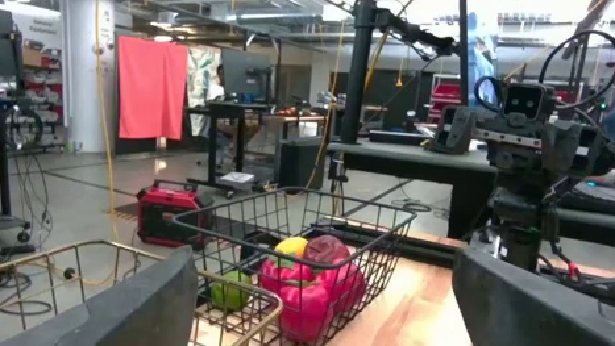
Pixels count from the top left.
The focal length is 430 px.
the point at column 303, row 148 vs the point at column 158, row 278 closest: point at column 158, row 278
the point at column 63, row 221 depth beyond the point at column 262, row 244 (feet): 8.3
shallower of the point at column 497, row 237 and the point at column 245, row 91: point at column 497, row 237
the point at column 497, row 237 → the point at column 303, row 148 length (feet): 12.1
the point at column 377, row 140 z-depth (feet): 4.4
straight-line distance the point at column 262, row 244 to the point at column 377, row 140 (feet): 2.4
